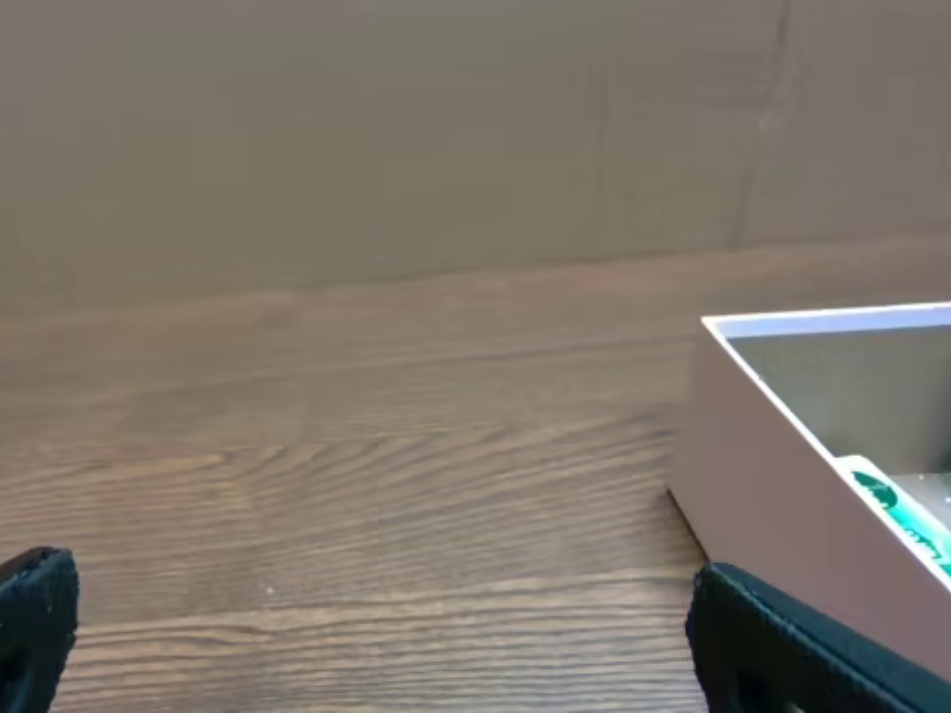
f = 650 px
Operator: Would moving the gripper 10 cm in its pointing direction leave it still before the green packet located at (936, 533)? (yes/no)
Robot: yes
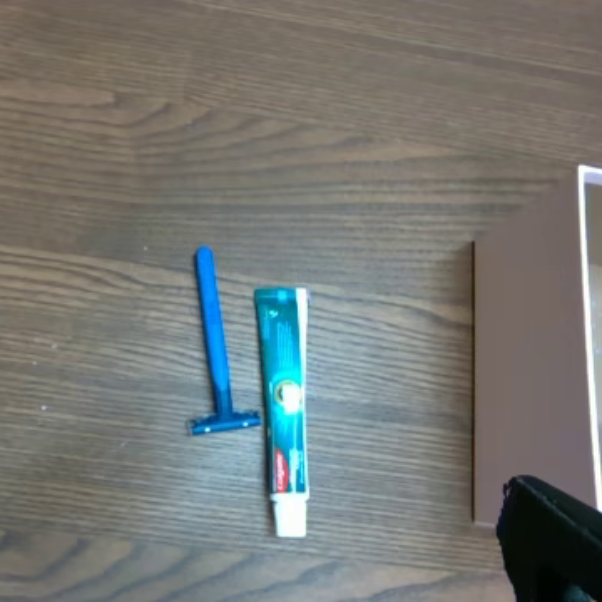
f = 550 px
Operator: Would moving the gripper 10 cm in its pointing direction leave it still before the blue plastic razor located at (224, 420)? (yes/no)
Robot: yes
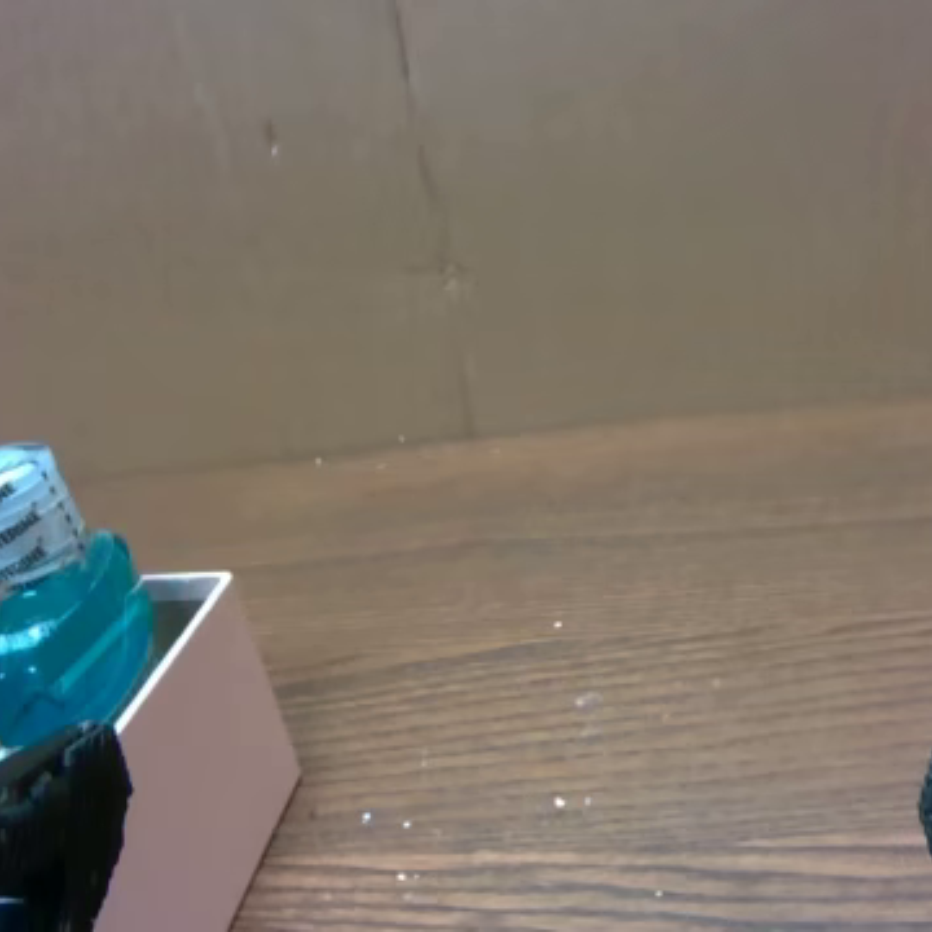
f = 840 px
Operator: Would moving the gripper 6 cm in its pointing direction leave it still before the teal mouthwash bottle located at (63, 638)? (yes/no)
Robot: yes
